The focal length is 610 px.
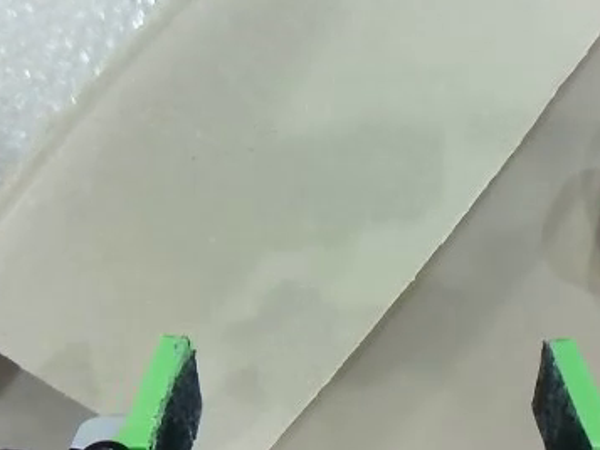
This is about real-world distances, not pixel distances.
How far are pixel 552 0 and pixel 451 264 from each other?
12.1 cm

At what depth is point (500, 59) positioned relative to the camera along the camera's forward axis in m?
0.21

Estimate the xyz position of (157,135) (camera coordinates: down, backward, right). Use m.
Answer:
(-0.025, -0.167, -0.041)

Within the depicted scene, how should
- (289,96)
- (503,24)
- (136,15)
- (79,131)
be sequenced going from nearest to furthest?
(79,131) < (289,96) < (503,24) < (136,15)

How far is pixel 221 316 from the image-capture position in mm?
195

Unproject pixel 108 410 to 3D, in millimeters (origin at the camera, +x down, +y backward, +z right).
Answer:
(61, -186, -64)

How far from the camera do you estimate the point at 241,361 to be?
0.20 metres

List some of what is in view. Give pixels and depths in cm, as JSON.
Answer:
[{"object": "bench", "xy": [525, 272], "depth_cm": 26.1}]

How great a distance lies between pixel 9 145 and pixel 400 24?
177 mm

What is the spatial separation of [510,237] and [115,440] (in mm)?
208

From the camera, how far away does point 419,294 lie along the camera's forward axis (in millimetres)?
259

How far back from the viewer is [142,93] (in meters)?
0.16

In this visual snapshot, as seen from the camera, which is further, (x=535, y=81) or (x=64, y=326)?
(x=535, y=81)

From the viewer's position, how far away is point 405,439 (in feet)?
0.84

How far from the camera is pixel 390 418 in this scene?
0.26 metres

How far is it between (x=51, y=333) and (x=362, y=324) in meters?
0.11

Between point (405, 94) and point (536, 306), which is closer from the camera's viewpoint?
point (405, 94)

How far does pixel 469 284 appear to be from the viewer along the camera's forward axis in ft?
0.85
